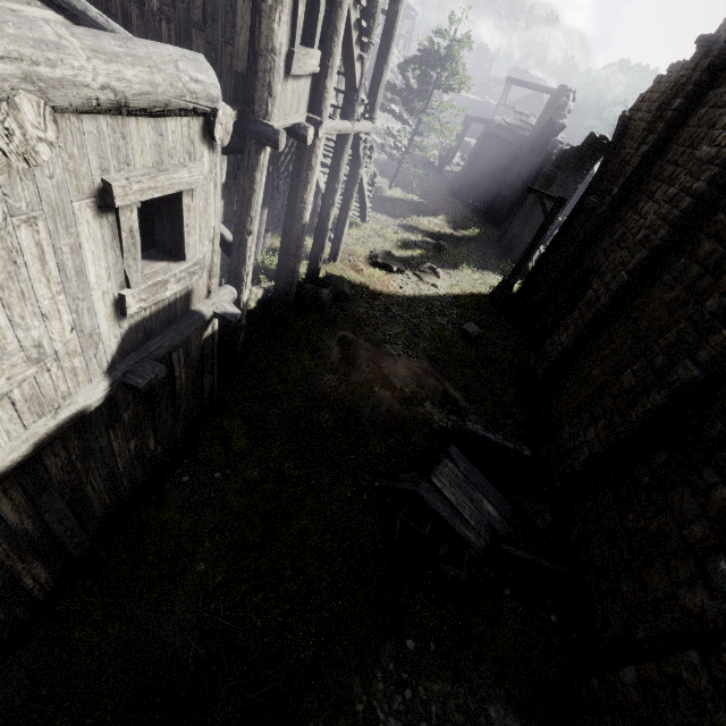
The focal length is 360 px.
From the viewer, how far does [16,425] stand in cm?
321

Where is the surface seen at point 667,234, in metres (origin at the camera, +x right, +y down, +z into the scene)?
(7.35, -3.11, 8.76)

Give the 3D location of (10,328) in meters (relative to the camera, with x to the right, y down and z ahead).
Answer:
(-2.75, -0.27, 2.84)

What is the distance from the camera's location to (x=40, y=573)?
4090mm

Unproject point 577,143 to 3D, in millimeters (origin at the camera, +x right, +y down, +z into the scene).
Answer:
(34291, -35015, 57906)

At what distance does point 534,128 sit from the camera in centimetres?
2412

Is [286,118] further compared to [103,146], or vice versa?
[286,118]

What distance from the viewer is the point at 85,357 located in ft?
12.0

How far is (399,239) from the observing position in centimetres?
1812

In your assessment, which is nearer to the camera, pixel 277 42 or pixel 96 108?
pixel 96 108

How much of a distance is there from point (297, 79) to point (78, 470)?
6923mm

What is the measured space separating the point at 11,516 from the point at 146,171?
11.6ft

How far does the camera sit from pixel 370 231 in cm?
1777

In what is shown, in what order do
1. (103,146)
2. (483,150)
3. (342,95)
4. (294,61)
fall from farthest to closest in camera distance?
(483,150) → (342,95) → (294,61) → (103,146)

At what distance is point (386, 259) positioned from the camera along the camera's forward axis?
15.5 m

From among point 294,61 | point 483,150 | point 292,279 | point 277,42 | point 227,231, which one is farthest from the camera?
point 483,150

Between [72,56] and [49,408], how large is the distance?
291 centimetres

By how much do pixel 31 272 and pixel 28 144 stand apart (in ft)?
3.03

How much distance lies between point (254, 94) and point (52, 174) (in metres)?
4.00

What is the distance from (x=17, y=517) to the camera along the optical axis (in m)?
3.57

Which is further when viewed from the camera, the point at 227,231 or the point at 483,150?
the point at 483,150

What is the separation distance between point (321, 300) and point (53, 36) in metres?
8.78

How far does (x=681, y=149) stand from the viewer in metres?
10.5
